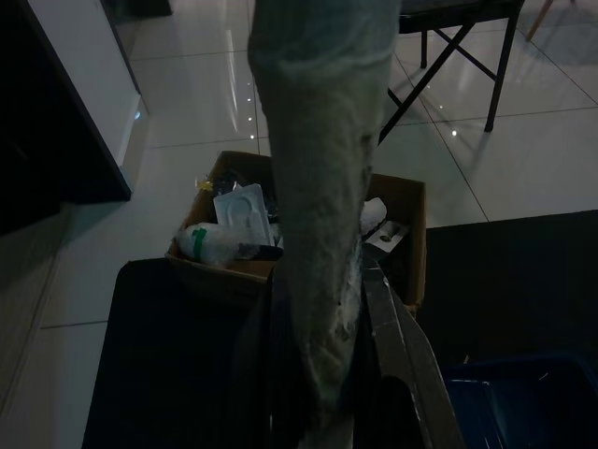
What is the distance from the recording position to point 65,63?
724 mm

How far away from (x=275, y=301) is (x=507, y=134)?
1179mm

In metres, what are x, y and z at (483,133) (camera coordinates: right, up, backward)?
(0.539, 0.264, -1.046)

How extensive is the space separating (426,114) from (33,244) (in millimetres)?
1097

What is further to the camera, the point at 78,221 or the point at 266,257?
the point at 78,221

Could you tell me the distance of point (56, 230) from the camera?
2.821 feet

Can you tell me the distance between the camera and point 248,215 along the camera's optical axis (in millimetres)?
677

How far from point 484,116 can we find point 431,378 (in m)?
1.22

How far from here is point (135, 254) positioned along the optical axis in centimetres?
81.4

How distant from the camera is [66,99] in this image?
726 mm

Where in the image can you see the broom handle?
[322, 215]

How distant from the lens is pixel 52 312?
29.24 inches

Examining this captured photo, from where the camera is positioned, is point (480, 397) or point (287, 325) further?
point (480, 397)

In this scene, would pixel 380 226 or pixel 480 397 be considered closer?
pixel 480 397

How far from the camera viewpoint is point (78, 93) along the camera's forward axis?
74.4 centimetres

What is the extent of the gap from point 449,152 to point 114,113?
871 mm

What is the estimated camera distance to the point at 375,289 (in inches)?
2.98

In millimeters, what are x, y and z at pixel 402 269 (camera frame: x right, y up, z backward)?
(195, -82, -675)
